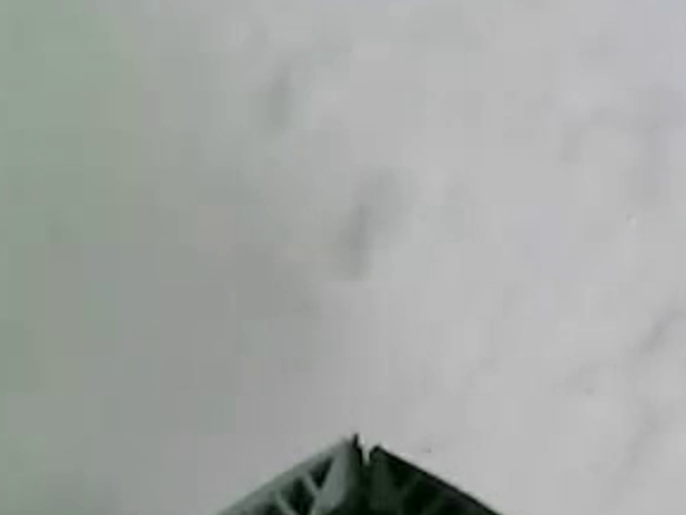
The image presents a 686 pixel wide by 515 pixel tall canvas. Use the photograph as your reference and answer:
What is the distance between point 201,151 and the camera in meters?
0.162

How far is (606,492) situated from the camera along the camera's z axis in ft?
0.500

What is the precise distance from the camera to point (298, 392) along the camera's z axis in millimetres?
157

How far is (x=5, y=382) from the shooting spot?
0.160 m

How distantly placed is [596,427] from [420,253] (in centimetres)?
3.6

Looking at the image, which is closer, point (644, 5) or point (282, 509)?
point (282, 509)

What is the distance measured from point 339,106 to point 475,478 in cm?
5.8

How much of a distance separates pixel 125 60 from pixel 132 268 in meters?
0.031

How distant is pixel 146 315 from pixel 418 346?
4.0 cm

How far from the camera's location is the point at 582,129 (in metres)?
0.159

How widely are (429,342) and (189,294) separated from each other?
36 millimetres

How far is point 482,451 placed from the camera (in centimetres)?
15.4

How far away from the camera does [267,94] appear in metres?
0.163

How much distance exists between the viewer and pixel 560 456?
153 millimetres

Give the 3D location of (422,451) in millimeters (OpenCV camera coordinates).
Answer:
(11, 28, 155)

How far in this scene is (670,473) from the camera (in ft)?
0.499

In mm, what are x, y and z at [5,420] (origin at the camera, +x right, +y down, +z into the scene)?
(-49, 24, 160)

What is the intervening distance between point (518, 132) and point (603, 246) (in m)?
0.021

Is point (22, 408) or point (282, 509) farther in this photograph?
point (22, 408)

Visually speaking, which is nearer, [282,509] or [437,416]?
[282,509]

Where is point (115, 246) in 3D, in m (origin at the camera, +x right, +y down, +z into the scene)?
(-0.033, -0.002, 0.161)
